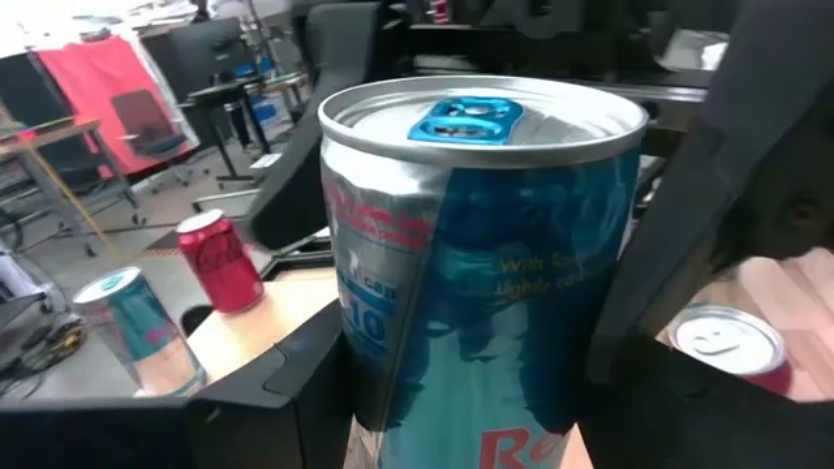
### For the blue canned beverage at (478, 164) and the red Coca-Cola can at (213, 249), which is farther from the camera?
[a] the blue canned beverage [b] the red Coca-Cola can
[b]

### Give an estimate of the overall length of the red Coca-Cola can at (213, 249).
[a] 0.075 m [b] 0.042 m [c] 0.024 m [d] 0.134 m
[d]

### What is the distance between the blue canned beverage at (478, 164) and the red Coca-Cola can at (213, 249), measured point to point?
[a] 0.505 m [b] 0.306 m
[a]

